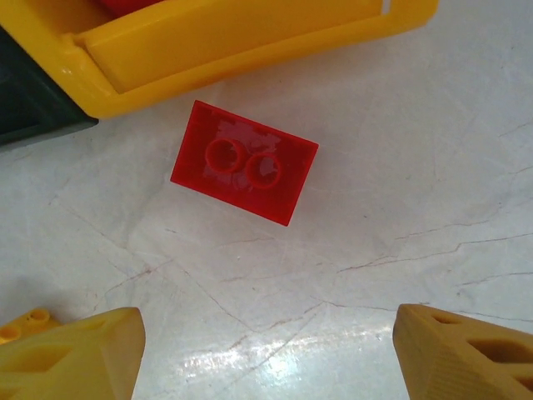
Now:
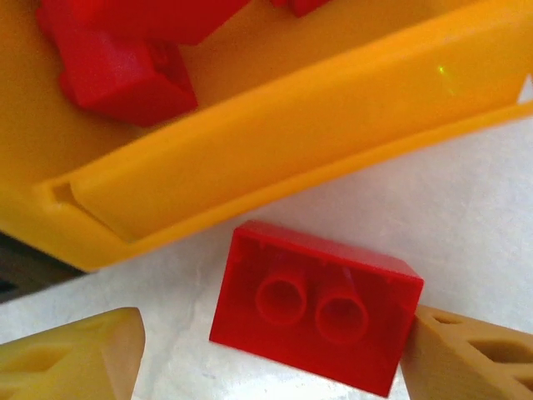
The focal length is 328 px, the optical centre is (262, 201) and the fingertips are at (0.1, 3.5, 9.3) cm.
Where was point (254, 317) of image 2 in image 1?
[203, 166]
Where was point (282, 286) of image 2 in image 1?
[225, 147]
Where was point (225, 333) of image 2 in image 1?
[182, 177]
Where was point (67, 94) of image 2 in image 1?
out of view
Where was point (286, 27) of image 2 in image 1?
out of view
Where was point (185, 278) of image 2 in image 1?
[158, 153]
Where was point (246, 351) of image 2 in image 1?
[197, 191]
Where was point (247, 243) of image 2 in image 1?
[203, 111]
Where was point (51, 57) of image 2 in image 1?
out of view
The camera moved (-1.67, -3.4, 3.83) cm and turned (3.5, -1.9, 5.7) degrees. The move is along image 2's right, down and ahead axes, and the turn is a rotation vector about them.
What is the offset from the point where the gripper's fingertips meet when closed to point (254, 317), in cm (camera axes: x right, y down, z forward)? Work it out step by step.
In image 1: (203, 166)
Lens distortion: small
With the camera's turn undone = (203, 166) rotated by (-3.5, 1.9, -5.7) degrees = (212, 192)
Shift in y = 192 - 317 = -125 px
Pixels from centre = 192 - 201 = -9 px
Depth = (focal length * move down - pixels from centre * move ahead) / shift = (328 * (-3.4) - (-9) * 3.83) / (-125) = (-1115.2 - (-34.47)) / (-125) = -1080.73 / (-125) = 8.6 cm
Right of the camera = (x - centre x) * depth / focal length = (254 - 262) * 8.6 / 328 = -0.2 cm
Down from the camera = (y - centre y) * depth / focal length = (317 - 201) * 8.6 / 328 = 3.0 cm
Offset = (right, down, depth) - fingertips = (-0.2, 3.0, 8.6) - (0.1, 3.5, 9.3) = (-0.3, -0.5, -0.7) cm
Would the fingertips close on that exact spot? yes
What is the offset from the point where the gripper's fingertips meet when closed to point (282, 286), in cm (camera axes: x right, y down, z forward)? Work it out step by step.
In image 1: (225, 147)
Lens distortion: small
With the camera's turn undone = (225, 147) rotated by (-3.5, 1.9, -5.7) degrees = (232, 171)
Shift in y = 171 - 286 = -115 px
Pixels from centre = 171 - 201 = -30 px
Depth = (focal length * move down - pixels from centre * move ahead) / shift = (328 * (-3.4) - (-30) * 3.83) / (-115) = (-1115.2 - (-114.9)) / (-115) = -1000.3 / (-115) = 8.7 cm
Right of the camera = (x - centre x) * depth / focal length = (282 - 262) * 8.7 / 328 = 0.5 cm
Down from the camera = (y - centre y) * depth / focal length = (286 - 201) * 8.7 / 328 = 2.3 cm
Offset = (right, down, depth) - fingertips = (0.5, 2.3, 8.7) - (0.1, 3.5, 9.3) = (0.4, -1.2, -0.6) cm
Would the fingertips close on that exact spot? maybe
